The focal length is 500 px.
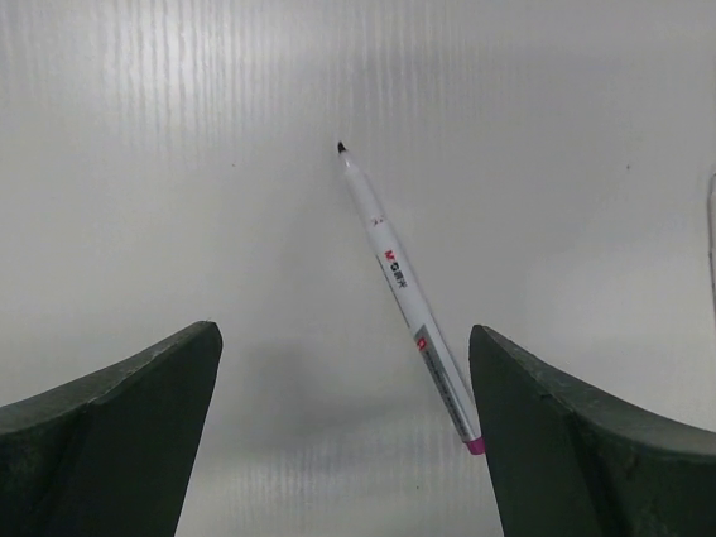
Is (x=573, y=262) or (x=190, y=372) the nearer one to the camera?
(x=190, y=372)

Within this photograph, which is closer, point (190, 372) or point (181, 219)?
point (190, 372)

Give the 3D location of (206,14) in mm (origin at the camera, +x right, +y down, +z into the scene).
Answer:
(-55, -92, 180)

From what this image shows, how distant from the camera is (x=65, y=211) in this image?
185 mm

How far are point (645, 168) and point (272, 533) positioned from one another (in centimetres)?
21.0

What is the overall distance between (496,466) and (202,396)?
0.081 metres

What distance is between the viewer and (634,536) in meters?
0.061

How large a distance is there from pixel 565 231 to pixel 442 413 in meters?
0.087

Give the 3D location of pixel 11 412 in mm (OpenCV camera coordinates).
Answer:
(-58, 24, 83)

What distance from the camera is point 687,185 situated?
0.193 meters

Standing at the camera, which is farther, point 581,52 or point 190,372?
point 581,52

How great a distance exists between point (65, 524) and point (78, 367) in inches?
5.16

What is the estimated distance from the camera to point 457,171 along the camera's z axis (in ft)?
0.620

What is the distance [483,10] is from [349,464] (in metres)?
0.183

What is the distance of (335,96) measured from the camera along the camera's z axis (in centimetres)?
18.5

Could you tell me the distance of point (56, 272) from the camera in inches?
7.38

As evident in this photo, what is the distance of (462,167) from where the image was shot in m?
0.189

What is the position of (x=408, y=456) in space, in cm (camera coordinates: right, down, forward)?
(2.1, 7.7, 20.0)

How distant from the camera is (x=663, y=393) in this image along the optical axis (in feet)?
0.660

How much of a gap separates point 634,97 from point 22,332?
25.2 cm

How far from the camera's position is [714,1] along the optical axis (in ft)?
0.610
